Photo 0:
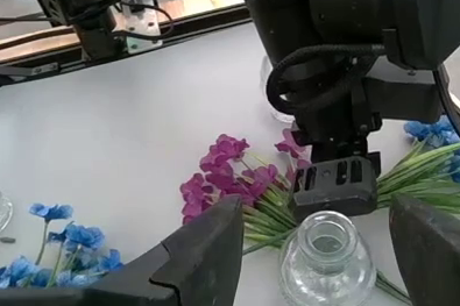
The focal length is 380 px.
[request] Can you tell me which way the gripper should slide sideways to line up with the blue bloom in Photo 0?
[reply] left
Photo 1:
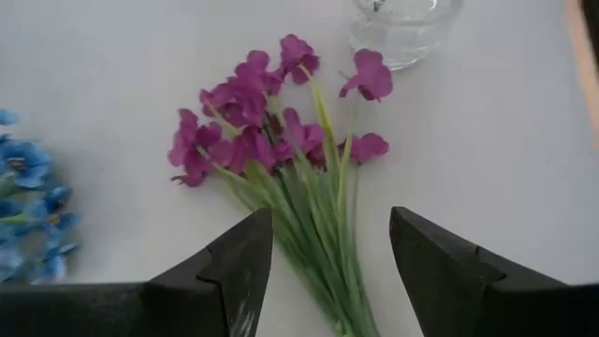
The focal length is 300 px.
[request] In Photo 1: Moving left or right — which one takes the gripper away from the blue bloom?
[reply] right
